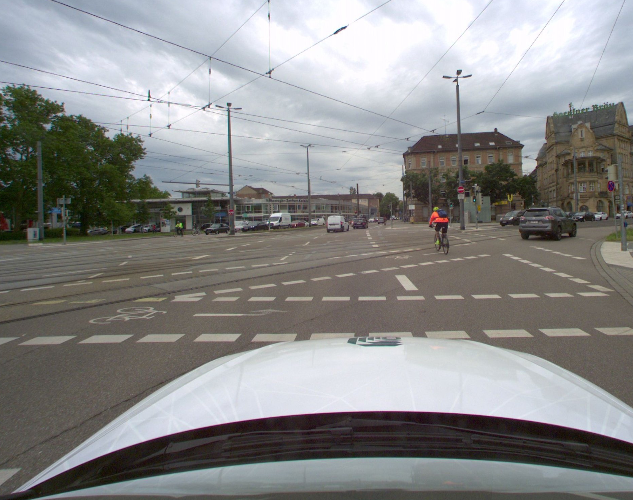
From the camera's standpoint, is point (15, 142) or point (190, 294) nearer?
point (190, 294)

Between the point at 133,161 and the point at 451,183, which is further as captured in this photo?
the point at 133,161

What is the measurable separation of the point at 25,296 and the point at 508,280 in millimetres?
10079

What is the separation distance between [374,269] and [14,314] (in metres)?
6.76

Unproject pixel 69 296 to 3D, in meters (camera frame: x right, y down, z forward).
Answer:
(-4.70, 0.84, 7.45)

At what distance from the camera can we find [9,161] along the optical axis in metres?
42.9

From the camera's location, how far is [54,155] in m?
55.3

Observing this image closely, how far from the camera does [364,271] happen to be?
8.58 meters

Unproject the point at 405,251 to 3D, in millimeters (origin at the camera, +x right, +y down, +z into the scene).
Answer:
(3510, 68, 12353)

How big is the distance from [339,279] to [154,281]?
447 centimetres

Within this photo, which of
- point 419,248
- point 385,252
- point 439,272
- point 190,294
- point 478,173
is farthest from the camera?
point 478,173

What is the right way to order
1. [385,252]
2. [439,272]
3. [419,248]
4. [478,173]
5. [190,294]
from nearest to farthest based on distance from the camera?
[190,294] → [439,272] → [385,252] → [419,248] → [478,173]

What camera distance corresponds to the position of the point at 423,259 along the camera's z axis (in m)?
10.1

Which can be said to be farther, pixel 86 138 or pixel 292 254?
pixel 86 138

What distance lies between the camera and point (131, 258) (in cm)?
1573

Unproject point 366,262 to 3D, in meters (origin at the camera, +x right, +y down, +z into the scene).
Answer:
(1.57, 0.38, 9.85)

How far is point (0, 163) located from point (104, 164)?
10.8 metres

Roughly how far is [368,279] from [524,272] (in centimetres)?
398

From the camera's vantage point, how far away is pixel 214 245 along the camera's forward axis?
73.7 ft

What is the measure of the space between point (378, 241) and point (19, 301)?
1448 centimetres

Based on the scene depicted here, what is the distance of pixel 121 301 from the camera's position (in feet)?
21.9

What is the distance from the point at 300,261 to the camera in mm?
11091

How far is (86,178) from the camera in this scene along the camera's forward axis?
53.3 m
